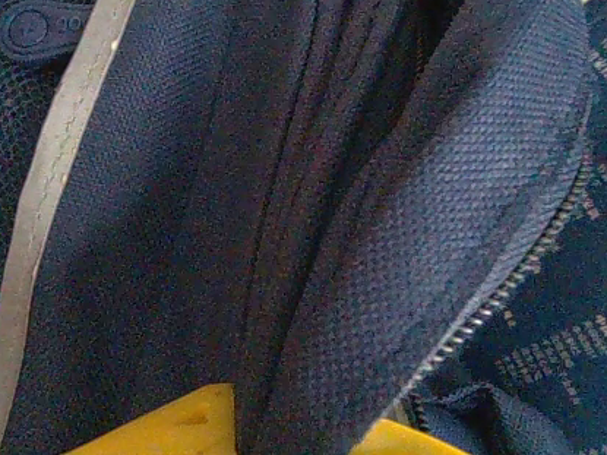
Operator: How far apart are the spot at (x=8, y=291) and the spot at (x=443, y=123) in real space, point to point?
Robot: approx. 9.7 cm
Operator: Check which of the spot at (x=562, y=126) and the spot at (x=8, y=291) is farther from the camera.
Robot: the spot at (x=8, y=291)
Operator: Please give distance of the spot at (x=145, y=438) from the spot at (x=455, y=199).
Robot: approx. 4.8 cm
